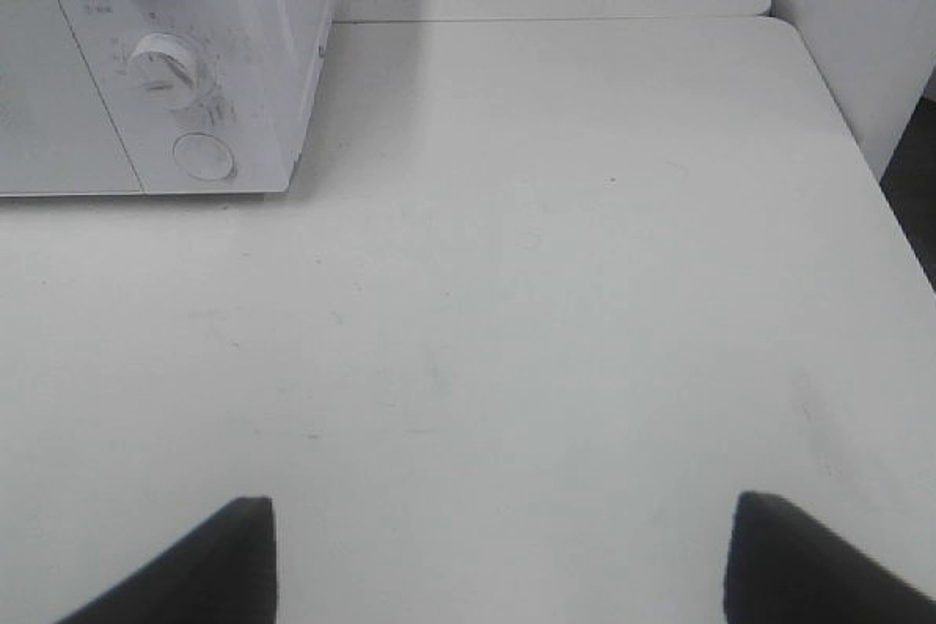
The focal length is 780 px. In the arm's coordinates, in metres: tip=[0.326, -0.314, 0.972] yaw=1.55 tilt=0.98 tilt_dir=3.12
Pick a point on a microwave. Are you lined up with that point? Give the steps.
Microwave: at (159, 87)
Where the gripper would land if lowered straight down: below the image
Error right in the image ≈ -0.182 m
Error up in the image ≈ 0.328 m
Image right, in the arm's axes = (cos(yaw), sin(yaw)) = (cos(1.55), sin(1.55)) = (0.021, 1.000)
Image up, in the arm's axes = (-sin(yaw), cos(yaw)) = (-1.000, 0.021)
Move = error right · image right + error up · image up = -0.182 · (0.021, 1.000) + 0.328 · (-1.000, 0.021) = (-0.332, -0.175) m
New position = tip + move = (0.326, -0.314) + (-0.332, -0.175) = (-0.006, -0.489) m
Length of the move = √((-0.332)² + (-0.175)²) = 0.375 m
Lined up (within 0.02 m)? 0.375 ≥ 0.02, so no
